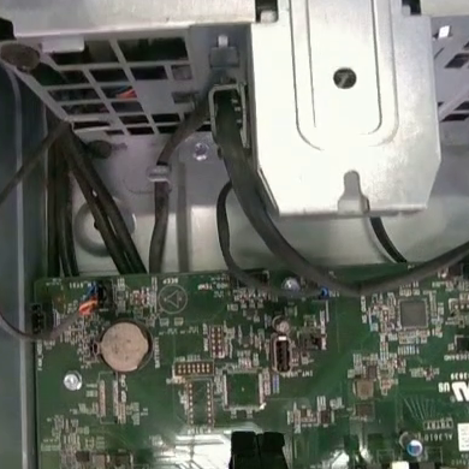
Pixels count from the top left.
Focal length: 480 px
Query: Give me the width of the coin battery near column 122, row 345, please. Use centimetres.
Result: 2.1
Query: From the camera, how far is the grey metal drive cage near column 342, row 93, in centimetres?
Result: 12.5
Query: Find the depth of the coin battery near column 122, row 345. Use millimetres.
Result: 197
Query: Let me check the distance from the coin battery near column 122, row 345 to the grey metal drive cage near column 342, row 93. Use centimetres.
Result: 13.0
